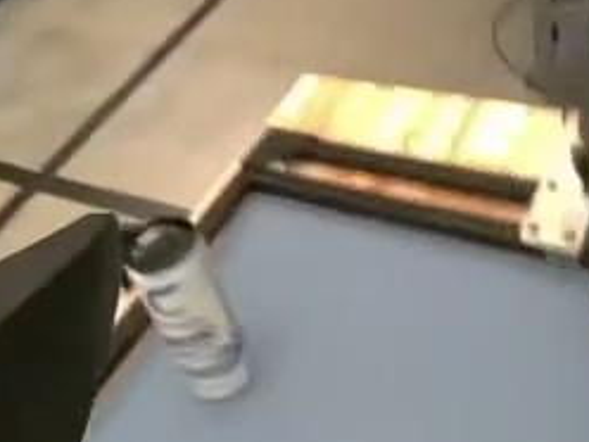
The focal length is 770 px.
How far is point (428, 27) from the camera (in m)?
2.45
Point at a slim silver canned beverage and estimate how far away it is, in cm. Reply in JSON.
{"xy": [172, 276], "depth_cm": 52.2}
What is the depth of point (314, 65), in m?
2.44
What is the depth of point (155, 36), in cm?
281.4
